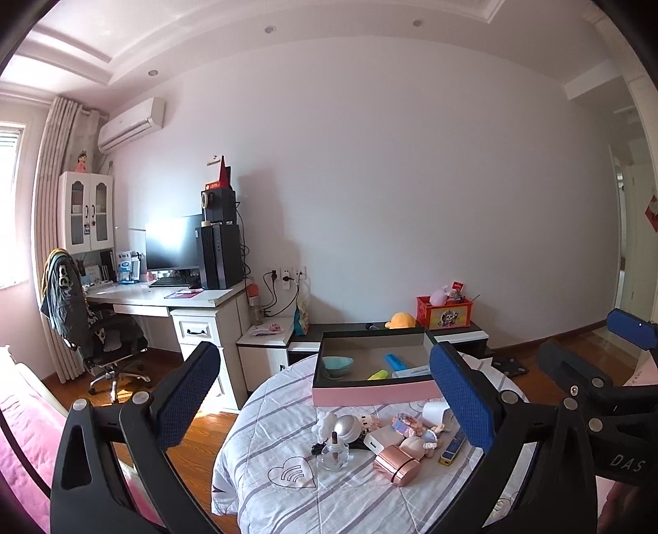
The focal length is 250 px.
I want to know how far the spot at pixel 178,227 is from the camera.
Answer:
150.4 centimeters.
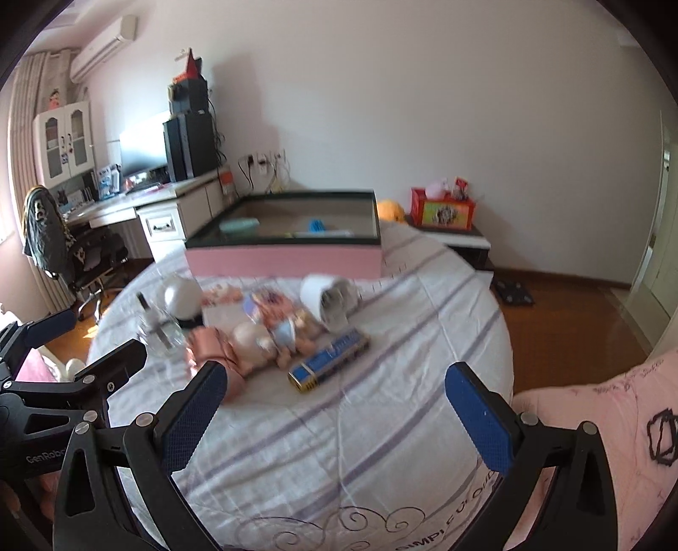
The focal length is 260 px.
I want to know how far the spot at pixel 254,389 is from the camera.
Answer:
20.3 centimeters.
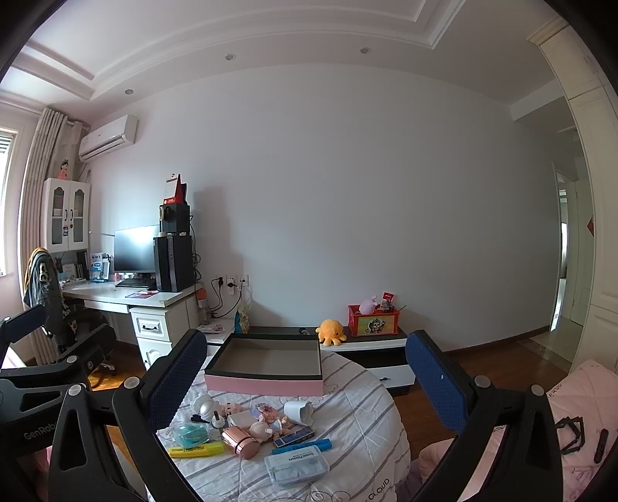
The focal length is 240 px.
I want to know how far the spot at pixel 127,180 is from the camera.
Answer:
165.6 centimeters.
